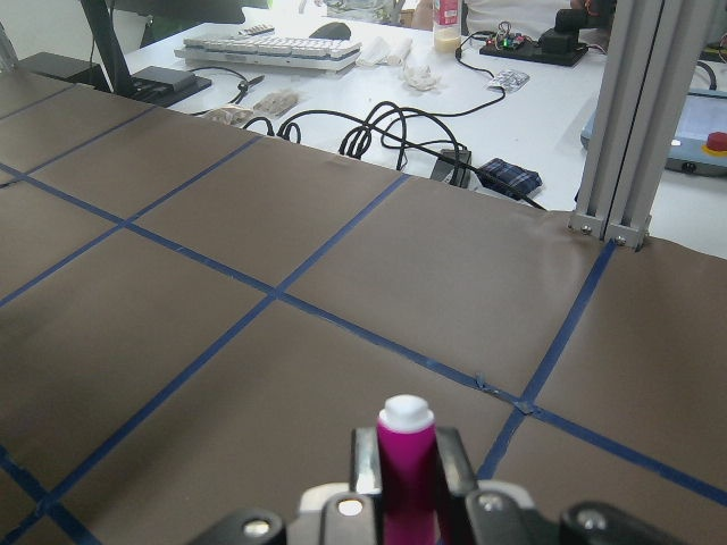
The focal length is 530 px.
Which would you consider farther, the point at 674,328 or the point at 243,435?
the point at 674,328

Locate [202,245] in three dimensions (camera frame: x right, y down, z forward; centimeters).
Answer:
(-17.5, -2.9, 56.8)

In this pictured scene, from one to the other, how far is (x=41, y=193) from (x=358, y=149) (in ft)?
1.386

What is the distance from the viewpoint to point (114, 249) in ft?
1.898

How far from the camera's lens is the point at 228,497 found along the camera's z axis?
1.164 ft

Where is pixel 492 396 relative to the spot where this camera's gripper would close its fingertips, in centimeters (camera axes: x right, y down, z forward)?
(8.2, 3.5, 23.3)

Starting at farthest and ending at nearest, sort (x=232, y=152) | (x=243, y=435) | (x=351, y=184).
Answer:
(x=232, y=152) > (x=351, y=184) > (x=243, y=435)

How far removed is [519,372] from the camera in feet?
1.335

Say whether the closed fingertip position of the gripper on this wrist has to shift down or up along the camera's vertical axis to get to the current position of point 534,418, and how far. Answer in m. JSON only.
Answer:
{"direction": "down", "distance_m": 0.046}

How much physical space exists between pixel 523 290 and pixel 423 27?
1012 millimetres

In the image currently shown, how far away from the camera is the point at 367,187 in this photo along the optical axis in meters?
0.620

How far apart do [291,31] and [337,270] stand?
3.023 feet

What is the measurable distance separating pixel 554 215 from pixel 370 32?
2.812ft

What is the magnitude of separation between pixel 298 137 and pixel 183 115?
19.7 centimetres

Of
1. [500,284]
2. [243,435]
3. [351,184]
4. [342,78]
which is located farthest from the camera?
[342,78]

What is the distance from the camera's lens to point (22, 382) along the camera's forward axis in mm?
449

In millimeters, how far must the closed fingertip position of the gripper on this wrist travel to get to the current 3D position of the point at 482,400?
246

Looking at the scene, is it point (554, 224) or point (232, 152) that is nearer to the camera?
point (554, 224)

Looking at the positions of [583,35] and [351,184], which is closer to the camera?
[351,184]

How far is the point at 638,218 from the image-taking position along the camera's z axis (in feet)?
1.550

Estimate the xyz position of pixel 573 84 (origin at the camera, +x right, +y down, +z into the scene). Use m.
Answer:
(0.366, -0.332, 0.933)

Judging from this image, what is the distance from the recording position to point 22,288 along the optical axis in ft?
1.783

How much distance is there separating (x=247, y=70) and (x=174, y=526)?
0.990 metres

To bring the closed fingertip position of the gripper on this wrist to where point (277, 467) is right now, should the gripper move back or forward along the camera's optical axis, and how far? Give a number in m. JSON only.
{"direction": "forward", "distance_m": 0.208}

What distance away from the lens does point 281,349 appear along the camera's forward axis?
17.65 inches

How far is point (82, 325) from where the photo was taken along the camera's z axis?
49.4cm

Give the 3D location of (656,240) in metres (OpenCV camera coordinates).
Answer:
(0.275, -0.031, 0.501)
